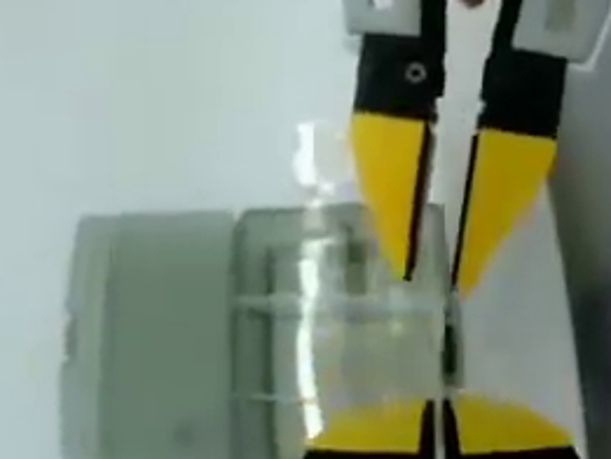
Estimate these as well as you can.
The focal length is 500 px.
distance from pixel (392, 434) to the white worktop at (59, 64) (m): 0.475
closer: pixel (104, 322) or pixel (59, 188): pixel (104, 322)
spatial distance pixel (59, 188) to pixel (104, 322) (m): 0.128
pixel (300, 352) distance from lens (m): 0.302
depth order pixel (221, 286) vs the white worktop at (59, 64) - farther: white worktop at (59, 64)
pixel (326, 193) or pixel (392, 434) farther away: pixel (326, 193)
